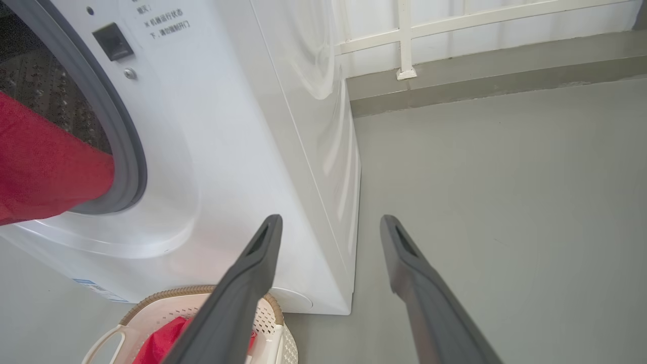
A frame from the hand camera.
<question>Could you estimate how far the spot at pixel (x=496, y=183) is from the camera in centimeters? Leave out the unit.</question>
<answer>58.3</answer>
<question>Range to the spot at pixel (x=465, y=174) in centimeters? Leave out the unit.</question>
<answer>63.1</answer>
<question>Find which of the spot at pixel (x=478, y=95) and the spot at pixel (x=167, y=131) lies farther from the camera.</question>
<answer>spot at pixel (x=478, y=95)</answer>
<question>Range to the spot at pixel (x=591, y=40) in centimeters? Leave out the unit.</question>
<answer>83.1</answer>
